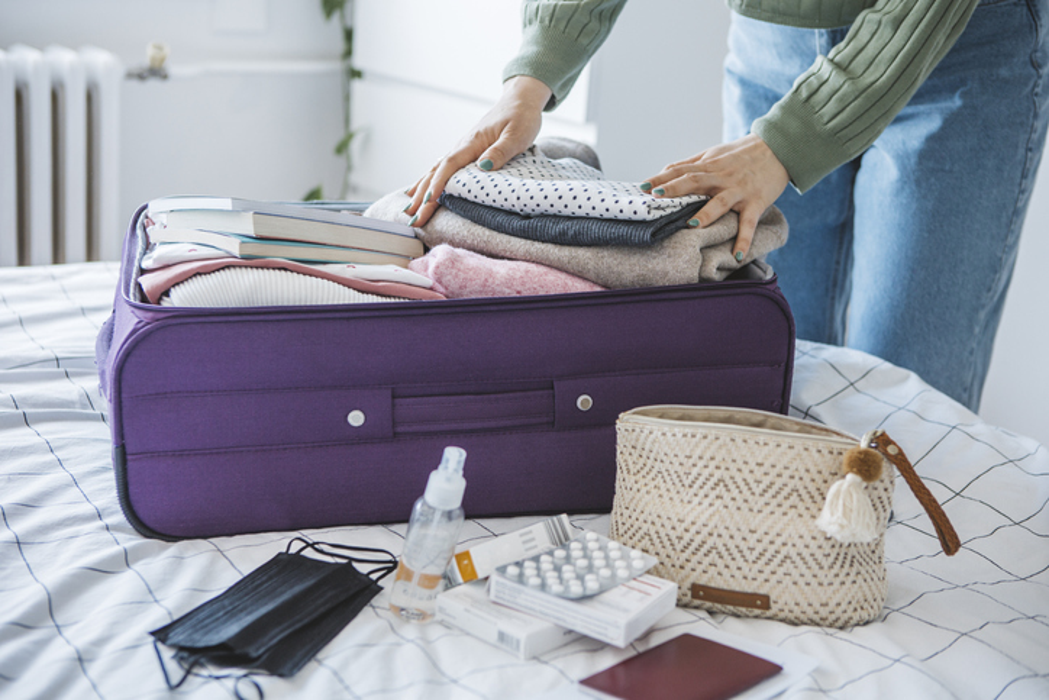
The pink folded clothing at (x=203, y=267) is at a depth of 1.23 m.
Between the spot at (x=688, y=476) and the hardcover book at (x=286, y=222), the lens is nearest to the spot at (x=688, y=476).
The polka dot garment lies at roughly 1.33 m from the camera.
Relative to the camera, the purple suitcase sits at a depth of 1.26 m.
